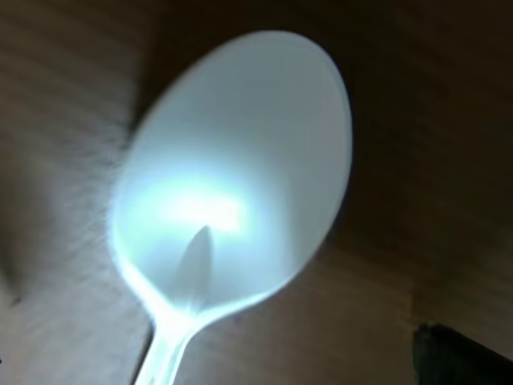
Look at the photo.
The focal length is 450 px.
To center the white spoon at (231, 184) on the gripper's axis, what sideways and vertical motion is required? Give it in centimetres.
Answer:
0.7 centimeters right, 3.8 centimeters up
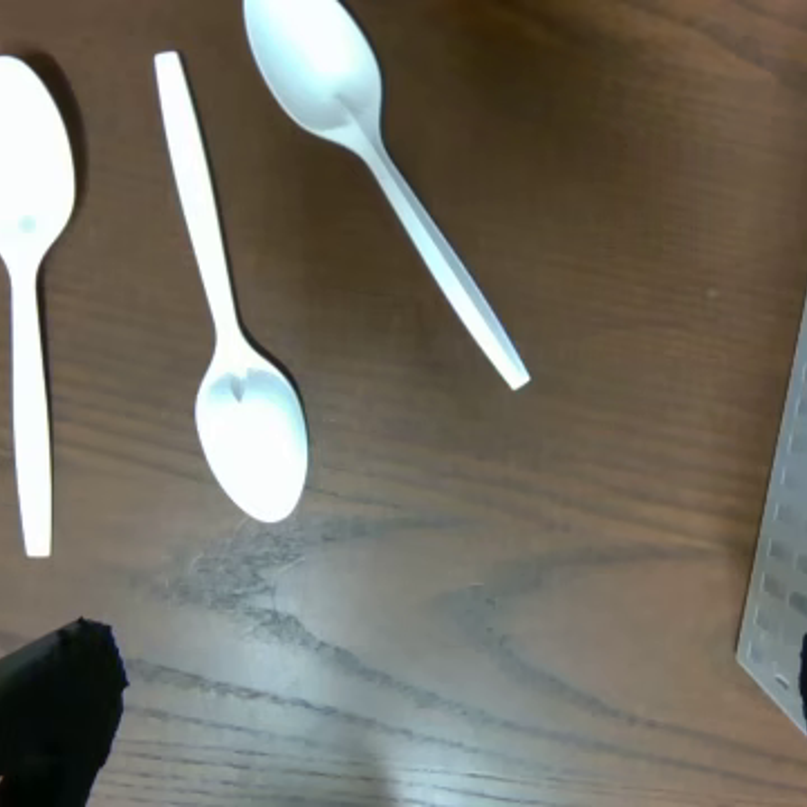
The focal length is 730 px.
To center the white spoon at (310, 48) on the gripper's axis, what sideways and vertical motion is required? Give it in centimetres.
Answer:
5.0 centimeters left, 7.3 centimeters up
